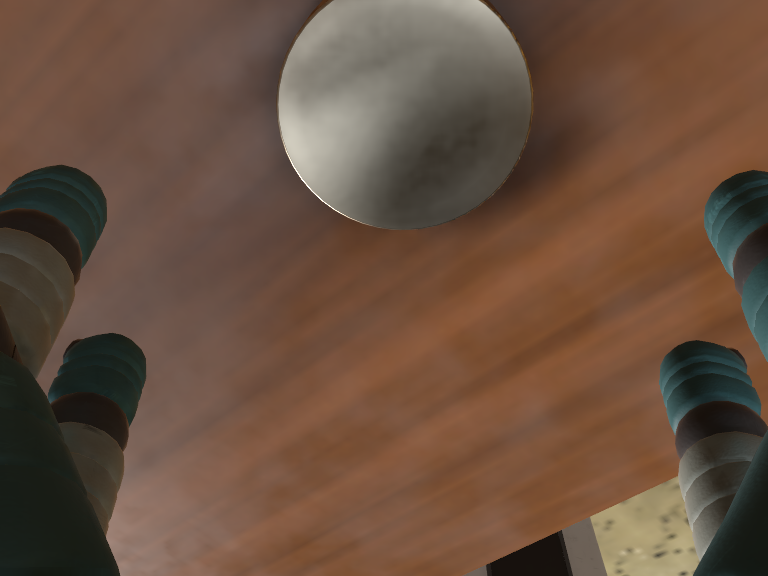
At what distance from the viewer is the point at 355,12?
0.656 ft

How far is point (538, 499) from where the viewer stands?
1.143 ft

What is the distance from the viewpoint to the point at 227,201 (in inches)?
10.21

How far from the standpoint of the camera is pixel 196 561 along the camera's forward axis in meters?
0.39

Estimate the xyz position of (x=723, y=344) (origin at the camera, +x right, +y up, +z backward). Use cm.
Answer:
(15.3, -2.5, -29.1)

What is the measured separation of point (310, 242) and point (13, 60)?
126 millimetres

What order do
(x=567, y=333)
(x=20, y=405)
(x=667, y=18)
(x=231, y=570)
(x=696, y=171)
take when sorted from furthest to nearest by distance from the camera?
(x=231, y=570)
(x=567, y=333)
(x=696, y=171)
(x=667, y=18)
(x=20, y=405)

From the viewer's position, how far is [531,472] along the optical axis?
337 mm

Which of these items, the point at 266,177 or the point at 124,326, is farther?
the point at 124,326

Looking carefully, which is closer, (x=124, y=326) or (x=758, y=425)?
(x=758, y=425)

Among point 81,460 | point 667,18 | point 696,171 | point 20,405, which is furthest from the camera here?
point 696,171

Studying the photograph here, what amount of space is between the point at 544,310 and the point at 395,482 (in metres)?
0.13

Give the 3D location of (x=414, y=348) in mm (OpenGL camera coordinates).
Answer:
(14, -28, -296)

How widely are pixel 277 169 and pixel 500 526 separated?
236 mm

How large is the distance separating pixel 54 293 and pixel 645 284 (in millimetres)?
243

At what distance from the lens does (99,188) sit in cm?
11.8

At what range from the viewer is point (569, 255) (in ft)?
0.88

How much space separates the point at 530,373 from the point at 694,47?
151 mm

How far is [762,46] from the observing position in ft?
0.73

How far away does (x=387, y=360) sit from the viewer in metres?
0.30

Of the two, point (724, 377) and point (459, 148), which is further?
point (459, 148)

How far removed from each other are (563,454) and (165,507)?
0.22 m

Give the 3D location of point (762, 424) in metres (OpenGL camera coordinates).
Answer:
(0.067, -0.024, -0.114)
